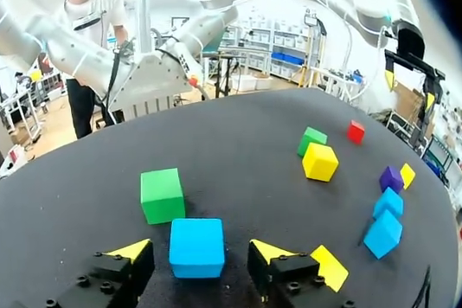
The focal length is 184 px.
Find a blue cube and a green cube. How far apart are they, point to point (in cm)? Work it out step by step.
Blue cube: pixel (197, 247), depth: about 9.5 cm
Green cube: pixel (162, 195), depth: about 12.3 cm
Offset in the image plane: about 3.6 cm
Depth offset = 12.3 - 9.5 = 2.8 cm
Distance = sqrt(offset in the image plane^2 + depth offset^2) = sqrt(3.6^2 + 2.8^2) = 4.6 cm
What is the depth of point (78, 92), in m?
0.944
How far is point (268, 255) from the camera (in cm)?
8.7
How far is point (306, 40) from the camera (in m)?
2.787
